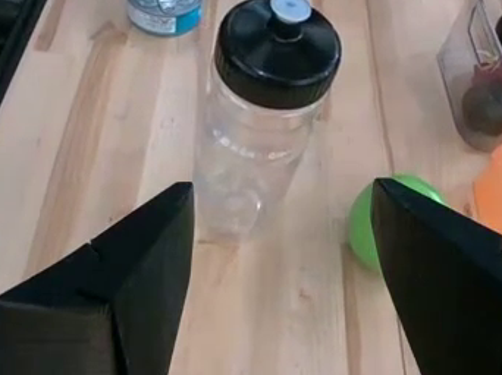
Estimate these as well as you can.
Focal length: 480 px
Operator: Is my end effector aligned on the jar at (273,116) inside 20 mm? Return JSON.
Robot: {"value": false}
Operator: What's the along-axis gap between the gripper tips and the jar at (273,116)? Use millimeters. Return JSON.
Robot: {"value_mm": 146}
